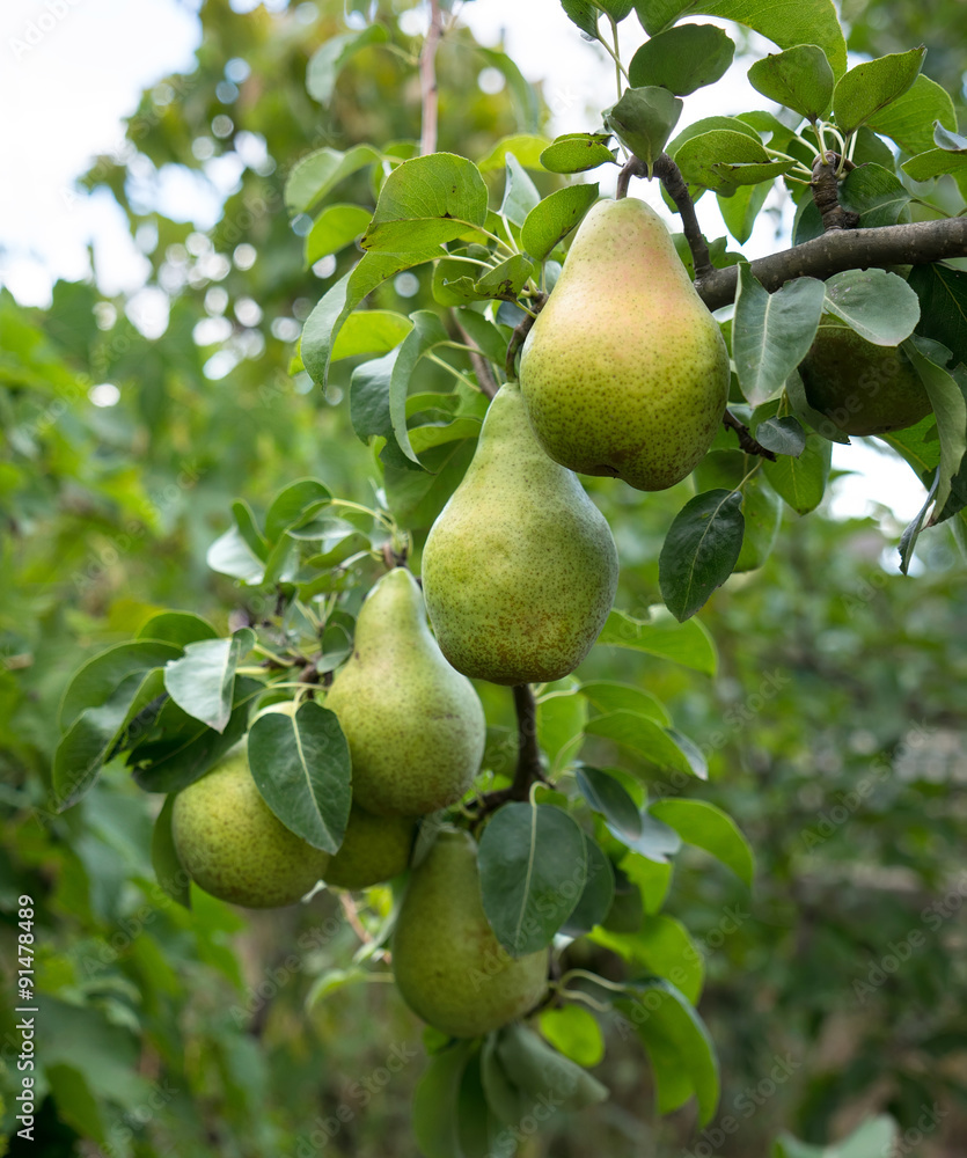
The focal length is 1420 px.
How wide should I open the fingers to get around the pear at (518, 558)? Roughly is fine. 0.06 m
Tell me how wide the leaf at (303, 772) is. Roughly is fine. 0.03 m
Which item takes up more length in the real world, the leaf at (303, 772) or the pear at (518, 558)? the pear
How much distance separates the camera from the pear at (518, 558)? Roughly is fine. 0.47 m
